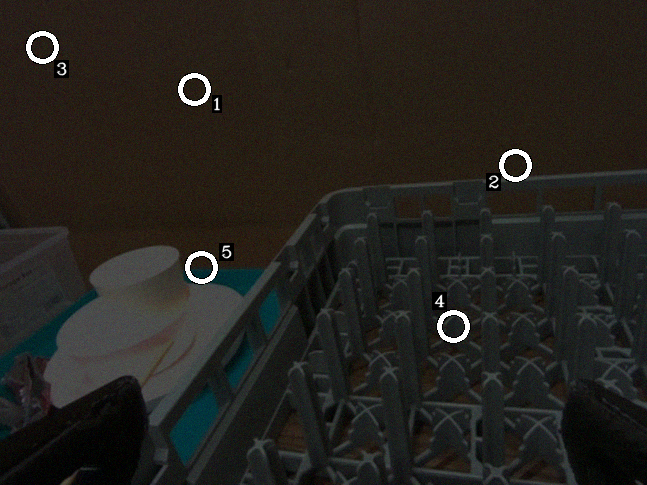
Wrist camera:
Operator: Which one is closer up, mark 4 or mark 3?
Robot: Mark 4 sits closer.
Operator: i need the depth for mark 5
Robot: Somewhere near 61.8 centimeters.
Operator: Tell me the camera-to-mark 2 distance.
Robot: Its depth is about 54.4 centimeters.
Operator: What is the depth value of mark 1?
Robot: Its depth is about 64.5 centimeters.
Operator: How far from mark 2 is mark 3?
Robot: Looks like 73.0 centimeters.
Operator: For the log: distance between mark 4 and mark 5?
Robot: Best guess: 38.4 centimeters.
